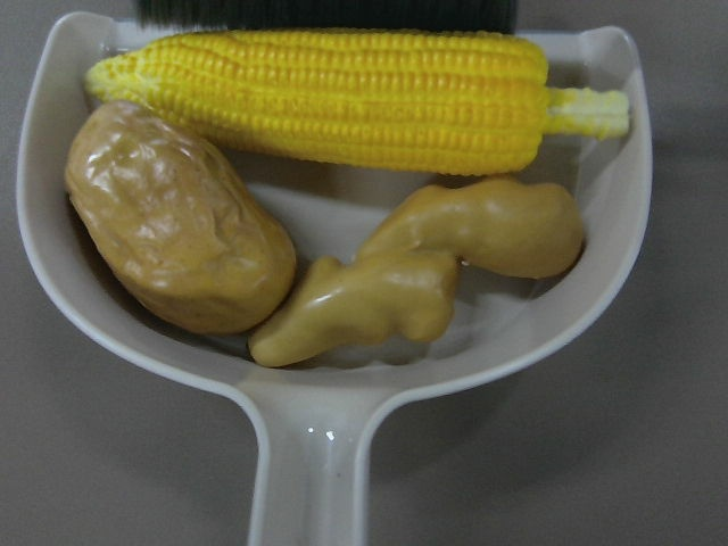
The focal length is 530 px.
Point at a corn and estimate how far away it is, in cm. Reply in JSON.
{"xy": [453, 102], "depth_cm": 18.6}
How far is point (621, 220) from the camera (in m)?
0.193
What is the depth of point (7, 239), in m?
0.224
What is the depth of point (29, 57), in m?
0.239
